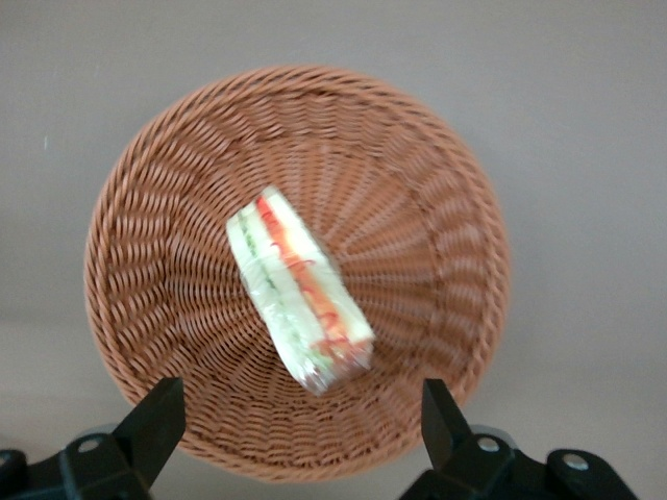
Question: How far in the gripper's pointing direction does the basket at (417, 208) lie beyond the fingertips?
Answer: about 16.4 centimetres

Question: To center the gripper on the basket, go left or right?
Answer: right

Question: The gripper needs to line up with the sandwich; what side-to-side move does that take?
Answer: left by 0.8 centimetres

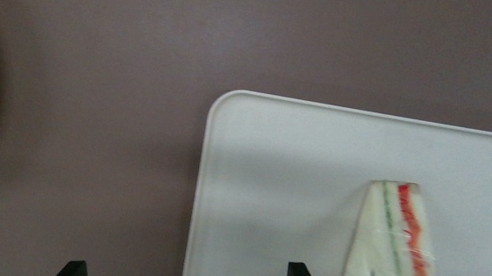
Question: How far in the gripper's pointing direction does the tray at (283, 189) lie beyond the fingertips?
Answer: about 20.3 centimetres

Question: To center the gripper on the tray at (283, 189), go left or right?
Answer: right

